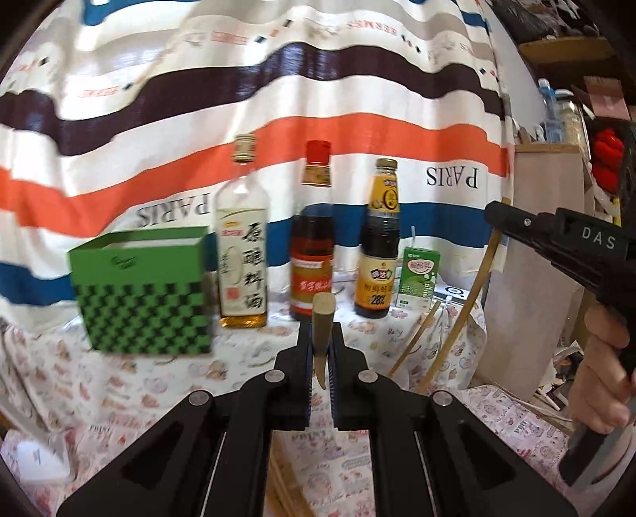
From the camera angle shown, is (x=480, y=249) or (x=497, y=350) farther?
(x=497, y=350)

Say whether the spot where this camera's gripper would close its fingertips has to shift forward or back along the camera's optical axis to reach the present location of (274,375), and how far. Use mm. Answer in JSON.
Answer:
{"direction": "back", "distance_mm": 54}

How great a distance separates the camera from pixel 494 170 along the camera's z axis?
351 millimetres

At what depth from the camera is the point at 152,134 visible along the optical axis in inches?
8.77

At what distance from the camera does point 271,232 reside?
33.2cm

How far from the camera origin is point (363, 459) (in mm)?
251

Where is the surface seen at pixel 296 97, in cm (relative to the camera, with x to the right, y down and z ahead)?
(-2.8, -23.5, 28.3)

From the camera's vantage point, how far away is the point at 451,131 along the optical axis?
32.7cm

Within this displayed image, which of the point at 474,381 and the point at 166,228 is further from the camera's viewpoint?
the point at 474,381

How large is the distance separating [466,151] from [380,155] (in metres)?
0.149

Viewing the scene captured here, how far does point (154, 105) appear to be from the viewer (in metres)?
0.201

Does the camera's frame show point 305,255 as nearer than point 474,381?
Yes

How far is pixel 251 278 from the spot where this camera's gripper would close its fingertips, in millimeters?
192

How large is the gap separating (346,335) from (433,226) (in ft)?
0.848

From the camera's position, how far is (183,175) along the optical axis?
0.306 metres

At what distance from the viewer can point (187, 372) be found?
272mm

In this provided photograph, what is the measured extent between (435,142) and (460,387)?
0.549 m

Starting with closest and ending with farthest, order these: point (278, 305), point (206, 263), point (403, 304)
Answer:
point (206, 263)
point (278, 305)
point (403, 304)

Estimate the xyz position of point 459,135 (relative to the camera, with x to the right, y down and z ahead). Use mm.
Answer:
(236, -216, 312)

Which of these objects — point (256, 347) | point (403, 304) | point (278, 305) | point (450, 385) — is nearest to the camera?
point (256, 347)

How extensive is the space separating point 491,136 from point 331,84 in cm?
31.0

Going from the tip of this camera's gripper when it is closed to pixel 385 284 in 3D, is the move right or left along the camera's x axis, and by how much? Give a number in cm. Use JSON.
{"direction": "right", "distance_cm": 10.5}

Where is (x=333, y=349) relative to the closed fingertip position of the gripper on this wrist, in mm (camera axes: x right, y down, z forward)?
(7, 0, -33)

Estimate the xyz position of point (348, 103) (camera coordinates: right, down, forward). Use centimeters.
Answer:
(4.8, -24.2, 30.5)

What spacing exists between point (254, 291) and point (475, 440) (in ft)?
0.963

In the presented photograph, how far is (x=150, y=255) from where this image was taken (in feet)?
0.671

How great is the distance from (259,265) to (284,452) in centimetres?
26.0
